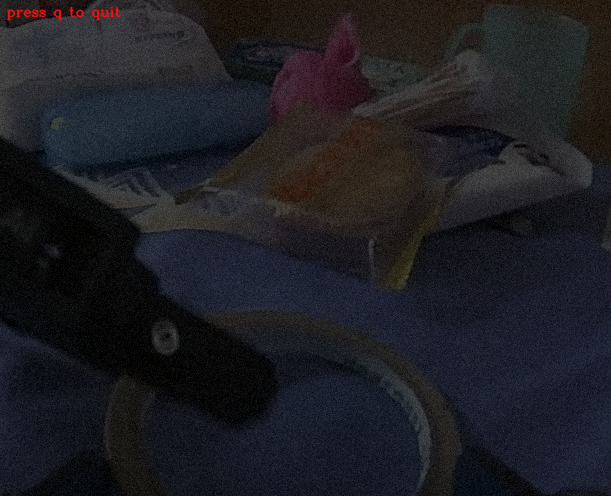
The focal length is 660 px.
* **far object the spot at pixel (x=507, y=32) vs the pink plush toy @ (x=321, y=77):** The spot at pixel (x=507, y=32)
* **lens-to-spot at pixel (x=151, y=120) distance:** 0.353 metres
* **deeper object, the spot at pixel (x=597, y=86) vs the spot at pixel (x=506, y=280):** The spot at pixel (x=597, y=86)
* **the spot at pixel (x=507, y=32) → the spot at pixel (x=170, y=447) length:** 0.388 metres
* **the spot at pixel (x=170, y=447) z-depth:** 0.161 metres
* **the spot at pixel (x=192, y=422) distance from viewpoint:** 0.170 metres
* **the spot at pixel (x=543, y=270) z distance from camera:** 0.269 metres
